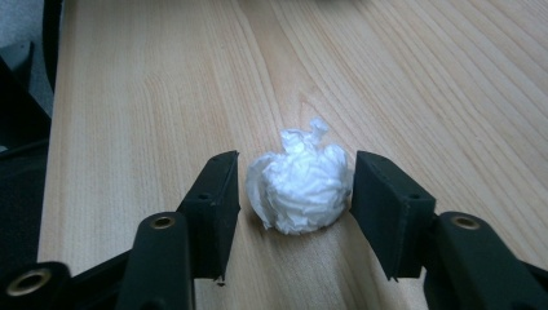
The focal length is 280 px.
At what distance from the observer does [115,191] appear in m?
0.126

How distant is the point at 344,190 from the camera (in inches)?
3.60

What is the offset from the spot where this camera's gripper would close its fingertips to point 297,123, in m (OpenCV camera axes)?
(0.003, -0.022, 0.024)

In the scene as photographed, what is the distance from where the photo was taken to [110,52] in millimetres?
169

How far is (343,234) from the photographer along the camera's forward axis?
11.1 cm

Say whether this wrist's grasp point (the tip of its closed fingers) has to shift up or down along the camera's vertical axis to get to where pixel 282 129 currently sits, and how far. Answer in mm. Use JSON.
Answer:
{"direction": "up", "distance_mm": 19}

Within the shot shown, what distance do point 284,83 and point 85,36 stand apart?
13.4cm

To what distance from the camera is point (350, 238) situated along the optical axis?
11.0 cm

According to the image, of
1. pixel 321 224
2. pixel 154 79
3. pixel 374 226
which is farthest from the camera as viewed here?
pixel 154 79

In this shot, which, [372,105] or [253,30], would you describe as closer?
[372,105]

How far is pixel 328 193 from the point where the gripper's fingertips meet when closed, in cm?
2.7

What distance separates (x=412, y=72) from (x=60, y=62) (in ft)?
0.665

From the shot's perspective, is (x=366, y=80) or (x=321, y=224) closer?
(x=321, y=224)

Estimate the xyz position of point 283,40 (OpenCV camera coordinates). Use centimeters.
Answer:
(0.6, -6.7, 16.5)

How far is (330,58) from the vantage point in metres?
0.155

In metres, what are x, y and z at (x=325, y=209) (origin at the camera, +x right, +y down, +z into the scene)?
(0.017, 0.018, 0.092)

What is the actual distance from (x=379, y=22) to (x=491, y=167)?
0.334 feet

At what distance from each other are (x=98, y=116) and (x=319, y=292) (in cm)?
13.7

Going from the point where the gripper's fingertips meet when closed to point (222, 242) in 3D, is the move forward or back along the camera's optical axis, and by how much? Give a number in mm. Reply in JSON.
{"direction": "back", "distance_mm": 39}

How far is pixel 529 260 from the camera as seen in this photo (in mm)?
102

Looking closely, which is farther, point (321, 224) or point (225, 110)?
point (225, 110)

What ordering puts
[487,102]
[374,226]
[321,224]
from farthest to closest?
1. [487,102]
2. [321,224]
3. [374,226]

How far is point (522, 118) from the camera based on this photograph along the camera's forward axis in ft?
0.425

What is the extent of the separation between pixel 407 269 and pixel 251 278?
58mm

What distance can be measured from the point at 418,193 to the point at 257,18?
15.0 cm

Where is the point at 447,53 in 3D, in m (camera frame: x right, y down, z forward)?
(0.095, -0.055, 0.152)

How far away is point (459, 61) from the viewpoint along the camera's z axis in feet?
0.488
